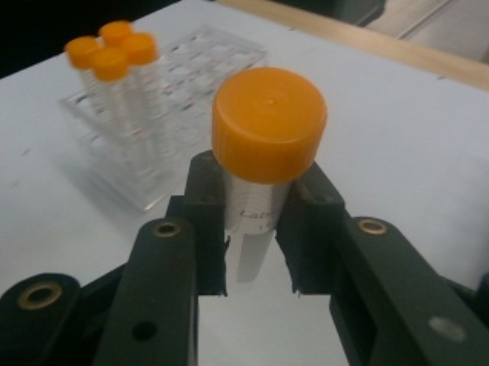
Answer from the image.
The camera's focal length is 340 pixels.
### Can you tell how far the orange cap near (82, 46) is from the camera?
196 mm

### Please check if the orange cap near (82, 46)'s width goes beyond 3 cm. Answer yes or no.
no

